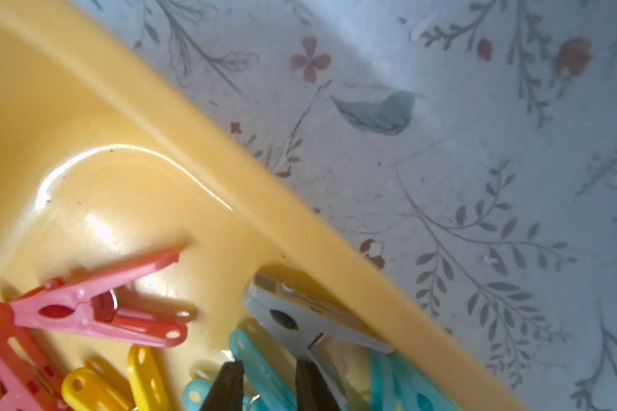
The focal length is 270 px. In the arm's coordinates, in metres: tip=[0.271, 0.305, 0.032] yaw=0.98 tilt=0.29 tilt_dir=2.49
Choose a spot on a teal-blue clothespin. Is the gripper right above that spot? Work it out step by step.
Teal-blue clothespin: at (263, 392)
Going straight down, the gripper lands at: (269, 360)
Gap right in the picture ≈ -0.002 m
Gap up in the picture ≈ -0.010 m
Picture right, in the arm's axes = (cos(yaw), sin(yaw)) = (cos(0.98), sin(0.98)) = (0.557, 0.830)
Picture up, in the arm's axes = (-sin(yaw), cos(yaw)) = (-0.830, 0.557)
Move = gap right × picture right + gap up × picture up = -0.002 × (0.557, 0.830) + (-0.010) × (-0.830, 0.557) = (0.007, -0.007) m
Target = tip + move = (0.271, 0.305) + (0.007, -0.007) = (0.278, 0.298) m
Length of the move = √(0.007² + (-0.007)²) = 0.010 m
Lined up (within 0.02 m)? 0.010 < 0.02, so yes
